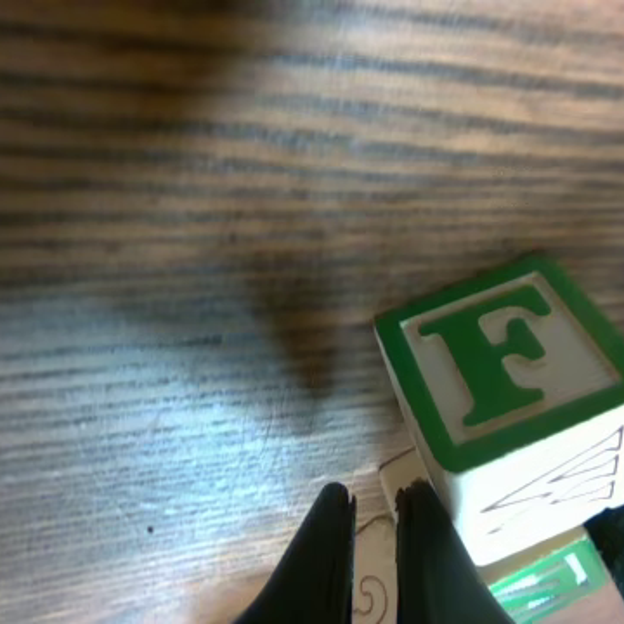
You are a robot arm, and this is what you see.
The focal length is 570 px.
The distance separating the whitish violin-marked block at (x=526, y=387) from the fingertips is 38 mm.
